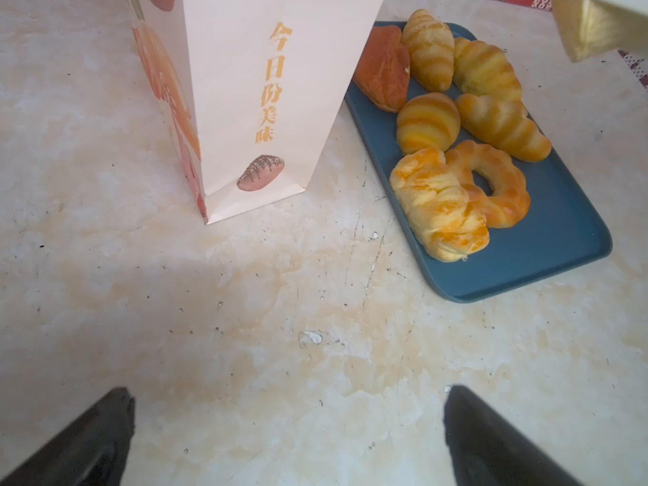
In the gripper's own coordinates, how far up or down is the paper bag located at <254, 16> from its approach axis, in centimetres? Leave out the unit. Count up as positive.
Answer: 10.2
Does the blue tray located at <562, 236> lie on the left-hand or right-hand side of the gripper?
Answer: right
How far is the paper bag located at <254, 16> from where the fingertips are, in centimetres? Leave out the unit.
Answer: 15.5
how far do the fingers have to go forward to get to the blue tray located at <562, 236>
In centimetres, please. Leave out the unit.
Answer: 26.9
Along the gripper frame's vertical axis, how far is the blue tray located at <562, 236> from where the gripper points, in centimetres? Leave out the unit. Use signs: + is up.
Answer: -9.6
